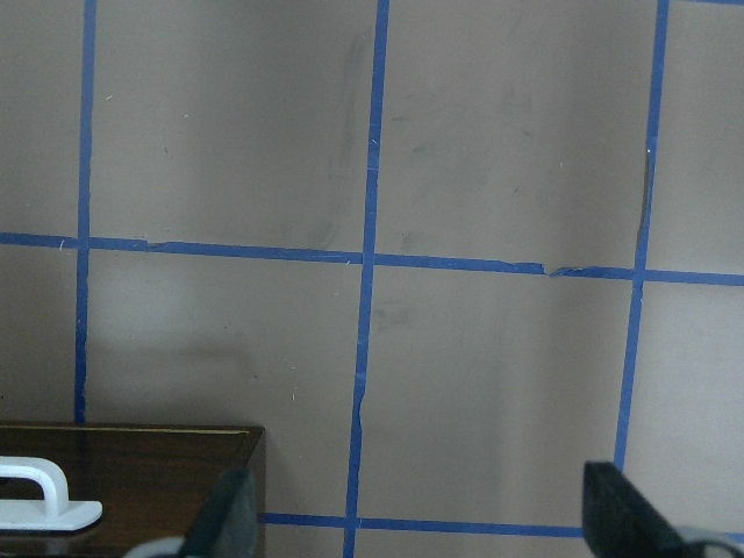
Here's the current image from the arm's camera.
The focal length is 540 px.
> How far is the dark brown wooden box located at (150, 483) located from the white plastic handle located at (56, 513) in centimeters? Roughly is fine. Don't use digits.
seven centimetres
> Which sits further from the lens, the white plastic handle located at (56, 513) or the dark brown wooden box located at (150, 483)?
the dark brown wooden box
